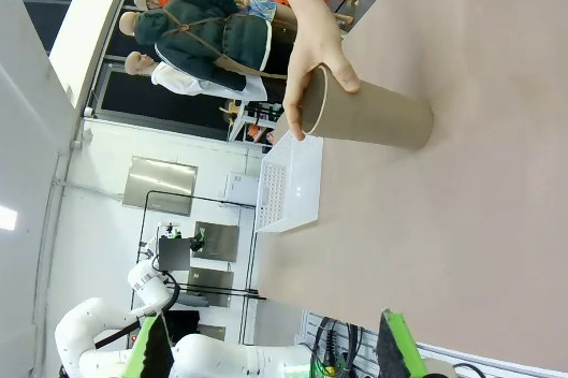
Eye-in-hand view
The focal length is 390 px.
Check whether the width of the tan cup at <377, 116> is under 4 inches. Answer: yes
